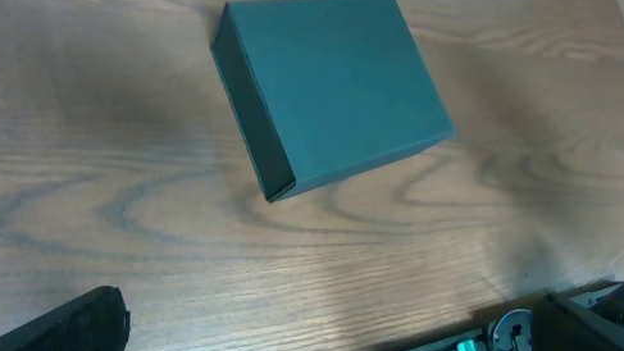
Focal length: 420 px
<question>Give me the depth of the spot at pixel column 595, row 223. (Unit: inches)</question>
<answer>24.6 in</answer>
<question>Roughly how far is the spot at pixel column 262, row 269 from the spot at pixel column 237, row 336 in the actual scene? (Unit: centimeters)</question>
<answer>6.3 cm</answer>
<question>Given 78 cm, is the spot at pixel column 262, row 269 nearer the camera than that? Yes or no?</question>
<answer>Yes</answer>
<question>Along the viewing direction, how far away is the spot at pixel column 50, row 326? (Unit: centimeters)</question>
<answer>7.4 cm</answer>
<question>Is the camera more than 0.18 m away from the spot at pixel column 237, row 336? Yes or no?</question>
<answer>Yes</answer>
